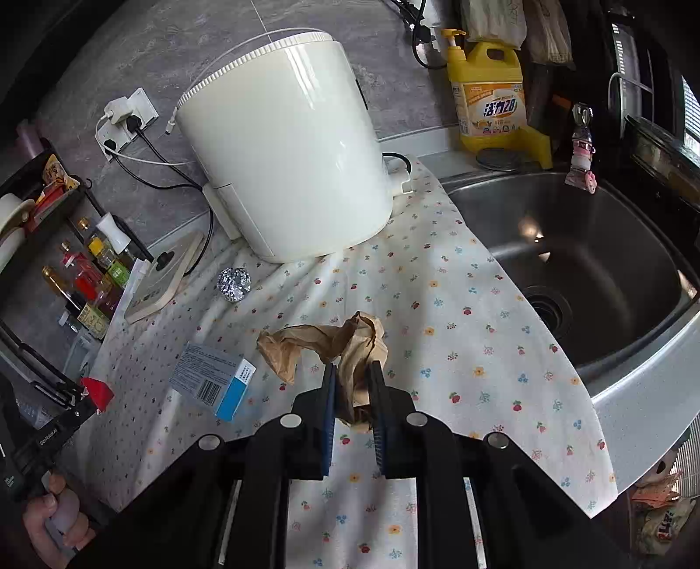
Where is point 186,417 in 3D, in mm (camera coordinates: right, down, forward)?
(-182, 131, 239)

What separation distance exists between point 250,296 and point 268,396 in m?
0.145

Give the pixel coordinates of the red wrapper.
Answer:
(99, 391)

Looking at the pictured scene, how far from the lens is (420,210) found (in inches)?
12.23

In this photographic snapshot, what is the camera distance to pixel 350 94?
212 mm

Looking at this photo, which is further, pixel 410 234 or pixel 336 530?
pixel 410 234

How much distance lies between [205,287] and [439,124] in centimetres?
51.7

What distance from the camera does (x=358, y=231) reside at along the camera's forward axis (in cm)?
30.5

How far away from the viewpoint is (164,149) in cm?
38.9

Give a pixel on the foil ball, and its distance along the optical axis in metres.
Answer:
[234,283], 0.318 metres

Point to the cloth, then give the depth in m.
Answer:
(460, 342), 0.190 m

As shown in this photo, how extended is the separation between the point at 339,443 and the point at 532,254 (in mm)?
467

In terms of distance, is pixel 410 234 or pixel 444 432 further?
pixel 410 234

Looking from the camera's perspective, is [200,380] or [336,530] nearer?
[336,530]

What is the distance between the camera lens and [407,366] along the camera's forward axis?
0.639 feet

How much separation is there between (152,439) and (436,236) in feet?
1.323

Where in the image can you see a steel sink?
[591,263]

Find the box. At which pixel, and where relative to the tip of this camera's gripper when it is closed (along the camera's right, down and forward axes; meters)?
[215, 379], offset (-0.133, 0.041, 0.103)

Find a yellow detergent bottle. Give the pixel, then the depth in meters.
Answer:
(490, 92), 0.300 meters

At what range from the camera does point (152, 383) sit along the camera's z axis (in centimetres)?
29.4

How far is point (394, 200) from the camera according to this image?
347 millimetres

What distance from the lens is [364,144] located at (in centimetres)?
25.1

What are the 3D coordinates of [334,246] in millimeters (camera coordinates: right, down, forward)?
(-18, -63, 313)
